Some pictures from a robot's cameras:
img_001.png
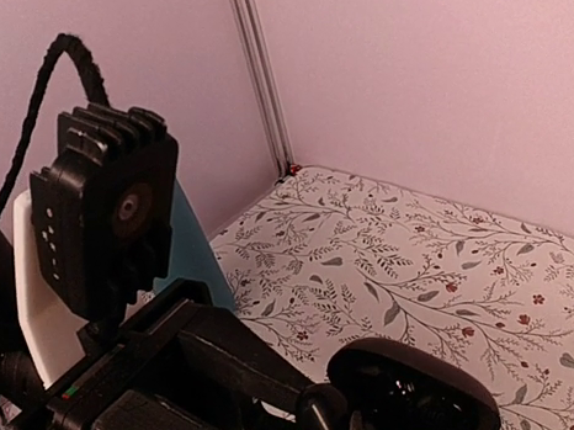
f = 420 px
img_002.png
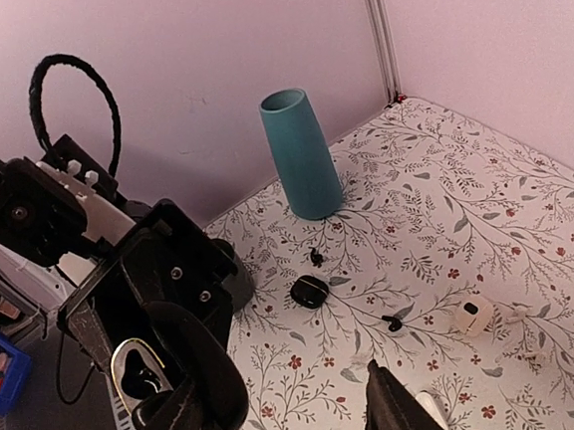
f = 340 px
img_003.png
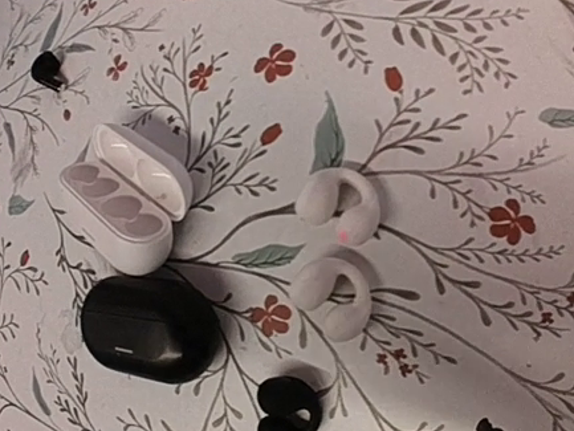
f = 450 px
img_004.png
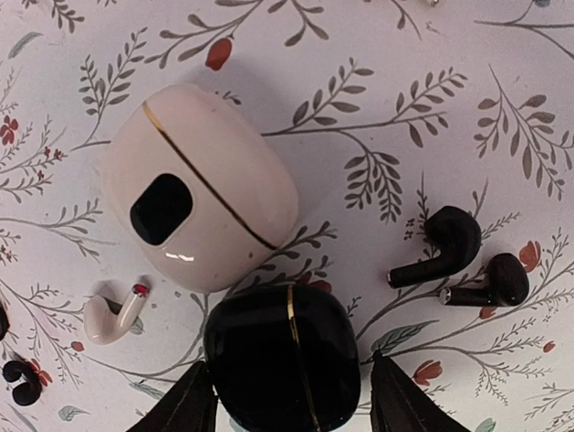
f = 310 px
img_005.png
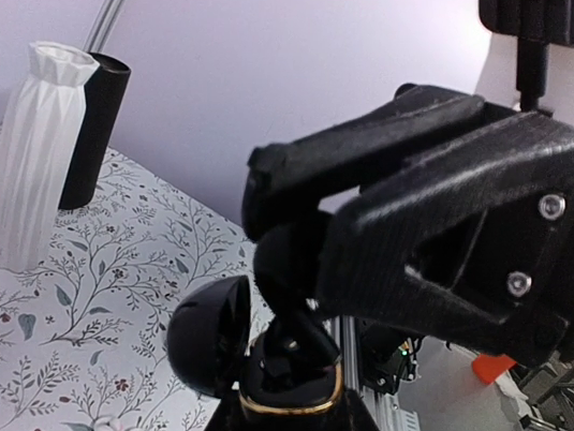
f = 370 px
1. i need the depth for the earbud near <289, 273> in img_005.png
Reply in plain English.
It's 5.4 centimetres away.
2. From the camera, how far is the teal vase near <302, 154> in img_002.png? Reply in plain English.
49.7 centimetres or so.
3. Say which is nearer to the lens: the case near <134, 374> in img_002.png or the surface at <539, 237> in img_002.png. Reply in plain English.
The closer one is the case near <134, 374> in img_002.png.
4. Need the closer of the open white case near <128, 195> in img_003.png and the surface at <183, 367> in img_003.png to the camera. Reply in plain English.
The surface at <183, 367> in img_003.png is closest.
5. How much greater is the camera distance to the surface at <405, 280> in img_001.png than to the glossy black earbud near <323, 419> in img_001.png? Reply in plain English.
by 44.7 centimetres
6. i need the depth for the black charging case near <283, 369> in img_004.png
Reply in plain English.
Its depth is about 7.6 centimetres.
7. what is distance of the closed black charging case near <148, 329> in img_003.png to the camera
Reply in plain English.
It's 15.5 centimetres away.
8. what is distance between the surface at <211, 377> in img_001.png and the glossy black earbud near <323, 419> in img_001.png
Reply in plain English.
Around 5.5 centimetres.
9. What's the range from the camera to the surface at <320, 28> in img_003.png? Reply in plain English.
16.2 centimetres.
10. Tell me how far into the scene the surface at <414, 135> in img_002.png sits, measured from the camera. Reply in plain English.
That's 65.9 centimetres.
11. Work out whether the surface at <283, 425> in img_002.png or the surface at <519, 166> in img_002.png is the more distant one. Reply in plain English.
The surface at <519, 166> in img_002.png is the farther one.
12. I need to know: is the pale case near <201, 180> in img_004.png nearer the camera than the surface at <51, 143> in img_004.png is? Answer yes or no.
Yes.
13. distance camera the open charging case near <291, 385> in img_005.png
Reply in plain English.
Roughly 6.9 centimetres.
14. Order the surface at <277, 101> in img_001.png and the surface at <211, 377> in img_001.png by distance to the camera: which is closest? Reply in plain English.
The surface at <211, 377> in img_001.png sits closer.
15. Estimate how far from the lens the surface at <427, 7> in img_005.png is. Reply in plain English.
Looks like 57.2 centimetres.
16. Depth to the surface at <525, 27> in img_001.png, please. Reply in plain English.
It's about 42.4 centimetres away.
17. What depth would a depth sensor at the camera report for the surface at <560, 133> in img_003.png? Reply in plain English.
12.2 centimetres, roughly.
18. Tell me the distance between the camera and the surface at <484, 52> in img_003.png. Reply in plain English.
It's roughly 13.5 centimetres from the lens.
